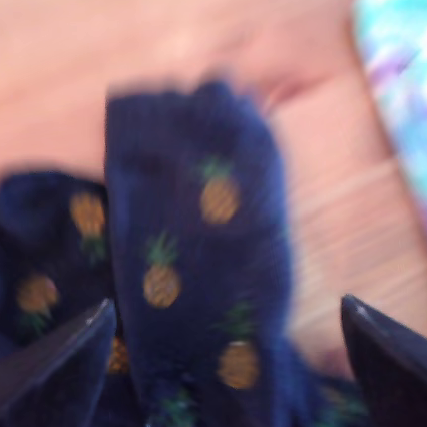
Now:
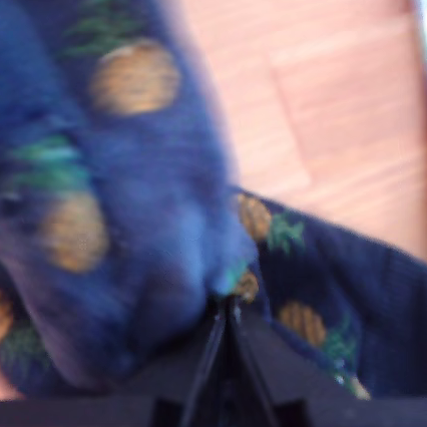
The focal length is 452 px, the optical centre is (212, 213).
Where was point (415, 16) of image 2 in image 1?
[397, 159]
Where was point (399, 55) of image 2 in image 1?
[390, 191]
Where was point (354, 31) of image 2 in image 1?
[351, 179]
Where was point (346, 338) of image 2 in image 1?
out of view
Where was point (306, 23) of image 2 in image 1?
[313, 180]
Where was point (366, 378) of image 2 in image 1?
out of view
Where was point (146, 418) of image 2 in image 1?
on the gripper
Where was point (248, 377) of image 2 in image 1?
on the gripper
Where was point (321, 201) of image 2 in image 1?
hidden
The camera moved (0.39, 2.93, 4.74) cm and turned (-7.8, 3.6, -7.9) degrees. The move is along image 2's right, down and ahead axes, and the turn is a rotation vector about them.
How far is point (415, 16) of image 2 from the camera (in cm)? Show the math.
In image 1: (397, 159)
Lens distortion: small
Corrected for the turn = (397, 159) rotated by (7.8, -3.6, 7.9) degrees = (378, 122)
Shift in y = 122 - 16 = 106 px
Pixels from centre = 122 - 213 = -91 px
Depth = (focal length * move down - pixels from centre * move ahead) / shift = (452 * 2.93 - (-91) * 4.74) / 106 = (1324.36 - (-431.34)) / 106 = 1755.7 / 106 = 16.6 cm
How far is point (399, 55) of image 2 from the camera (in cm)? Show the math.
In image 1: (390, 191)
Lens distortion: small
Corrected for the turn = (390, 191) rotated by (7.8, -3.6, 7.9) degrees = (365, 153)
Shift in y = 153 - 55 = 98 px
Pixels from centre = 153 - 213 = -60 px
Depth = (focal length * move down - pixels from centre * move ahead) / shift = (452 * 2.93 - (-60) * 4.74) / 98 = (1324.36 - (-284.4)) / 98 = 1608.76 / 98 = 16.4 cm
